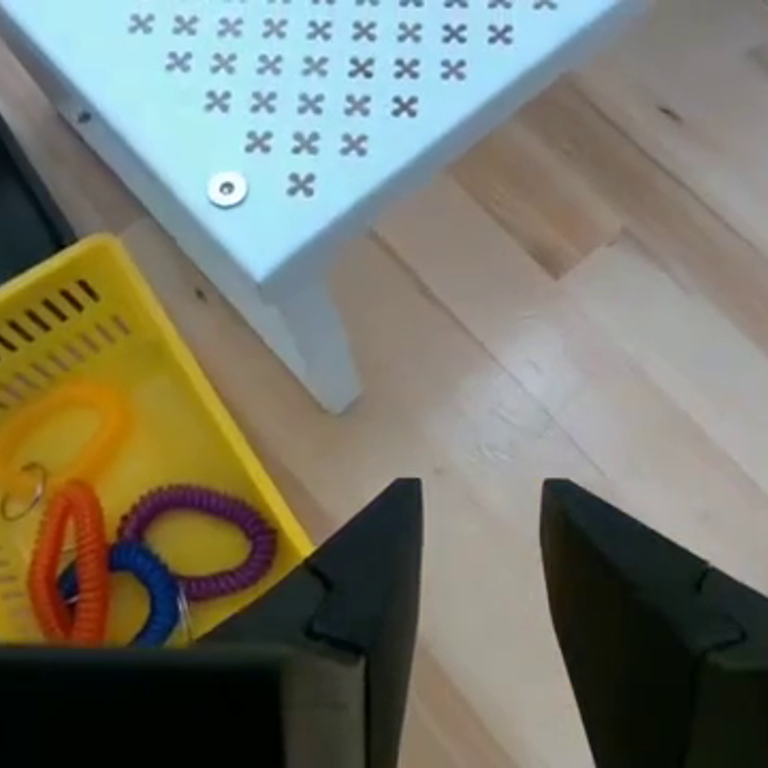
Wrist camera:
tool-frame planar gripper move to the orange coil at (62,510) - left by 14.0 cm; down by 7.5 cm
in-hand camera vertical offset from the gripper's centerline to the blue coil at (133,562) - down by 9.1 cm
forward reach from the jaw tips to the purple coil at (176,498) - 14.0 cm
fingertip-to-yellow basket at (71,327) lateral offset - left by 14.6 cm
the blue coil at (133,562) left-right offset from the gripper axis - left by 11.3 cm
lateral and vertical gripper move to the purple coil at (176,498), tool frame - left by 10.4 cm; down by 7.8 cm
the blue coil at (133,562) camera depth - 25.1 cm
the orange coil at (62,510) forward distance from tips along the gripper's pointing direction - 12.5 cm
